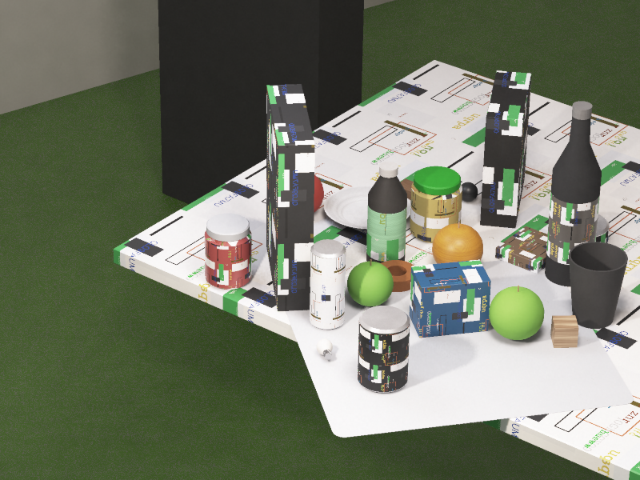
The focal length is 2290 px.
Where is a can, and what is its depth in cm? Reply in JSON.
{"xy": [383, 349], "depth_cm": 329.8}
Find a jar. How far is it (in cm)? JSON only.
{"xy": [434, 202], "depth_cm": 367.3}
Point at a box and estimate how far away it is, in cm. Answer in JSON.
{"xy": [450, 298], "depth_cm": 344.6}
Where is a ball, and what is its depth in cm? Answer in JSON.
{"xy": [469, 192], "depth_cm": 381.7}
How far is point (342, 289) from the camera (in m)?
3.458
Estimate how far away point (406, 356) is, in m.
3.326
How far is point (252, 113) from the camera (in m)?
5.282
